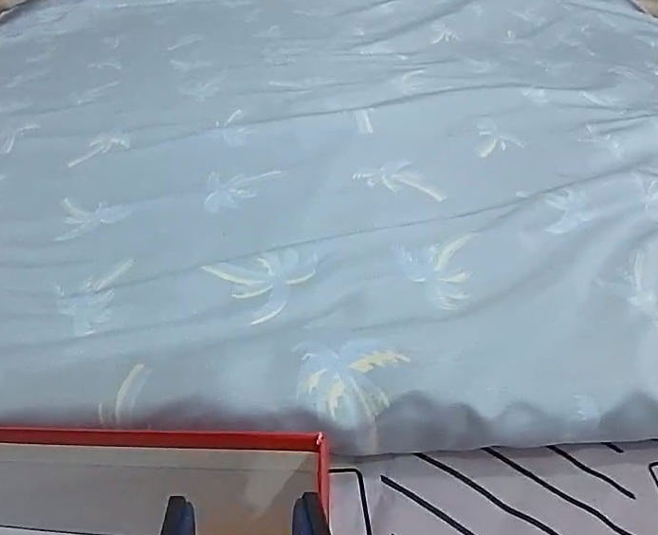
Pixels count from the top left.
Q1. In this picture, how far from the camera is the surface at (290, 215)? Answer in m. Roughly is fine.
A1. 0.30 meters

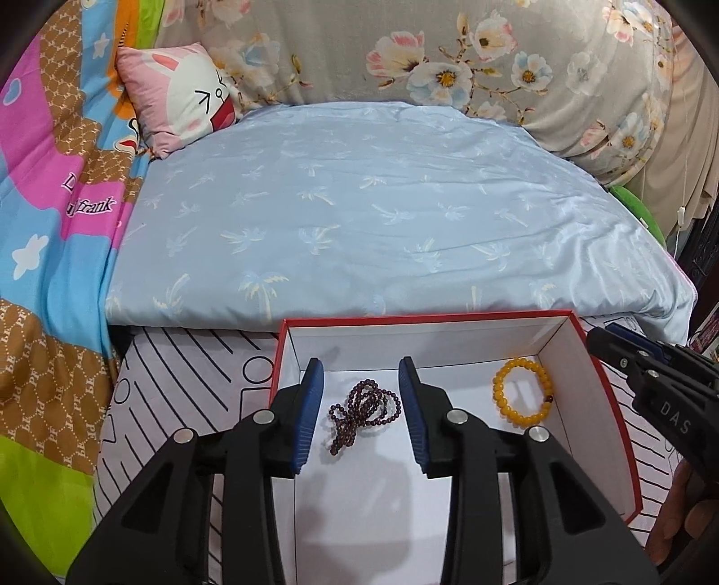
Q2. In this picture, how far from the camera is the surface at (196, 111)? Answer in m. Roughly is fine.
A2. 0.49 meters

